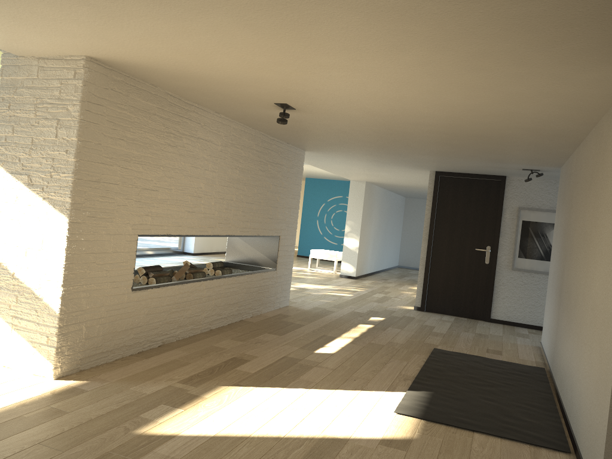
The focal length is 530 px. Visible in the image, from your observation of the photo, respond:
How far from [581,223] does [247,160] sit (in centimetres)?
299

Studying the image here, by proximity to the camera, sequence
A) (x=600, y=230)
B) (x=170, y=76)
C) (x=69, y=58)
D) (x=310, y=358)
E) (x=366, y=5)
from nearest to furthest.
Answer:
(x=366, y=5)
(x=600, y=230)
(x=69, y=58)
(x=170, y=76)
(x=310, y=358)

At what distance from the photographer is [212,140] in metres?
4.59

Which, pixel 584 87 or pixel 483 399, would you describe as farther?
pixel 483 399

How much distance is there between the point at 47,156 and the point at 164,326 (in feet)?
5.34

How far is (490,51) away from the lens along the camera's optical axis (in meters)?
2.34

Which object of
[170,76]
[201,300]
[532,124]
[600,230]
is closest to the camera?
[600,230]

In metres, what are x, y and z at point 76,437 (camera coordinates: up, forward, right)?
(-1.00, 2.47, -1.07)

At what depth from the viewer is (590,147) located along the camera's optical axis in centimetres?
370

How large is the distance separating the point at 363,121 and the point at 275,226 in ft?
6.96

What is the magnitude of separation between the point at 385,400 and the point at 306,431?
0.82 m

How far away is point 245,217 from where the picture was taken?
5.31 meters

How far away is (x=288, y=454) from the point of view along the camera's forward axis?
8.31ft

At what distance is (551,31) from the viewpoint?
2.05 m

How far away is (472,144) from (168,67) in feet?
9.44

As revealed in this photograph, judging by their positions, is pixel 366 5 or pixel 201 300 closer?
pixel 366 5

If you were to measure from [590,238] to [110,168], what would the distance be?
120 inches

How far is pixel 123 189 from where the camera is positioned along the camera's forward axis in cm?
360

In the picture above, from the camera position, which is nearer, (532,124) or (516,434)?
(516,434)

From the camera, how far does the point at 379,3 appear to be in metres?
1.96

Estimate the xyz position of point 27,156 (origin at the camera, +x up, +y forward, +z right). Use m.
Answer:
(0.41, 3.30, -1.74)

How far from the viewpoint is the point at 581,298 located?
3353mm

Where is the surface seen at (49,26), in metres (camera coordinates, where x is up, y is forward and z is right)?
(0.99, 2.67, -1.29)
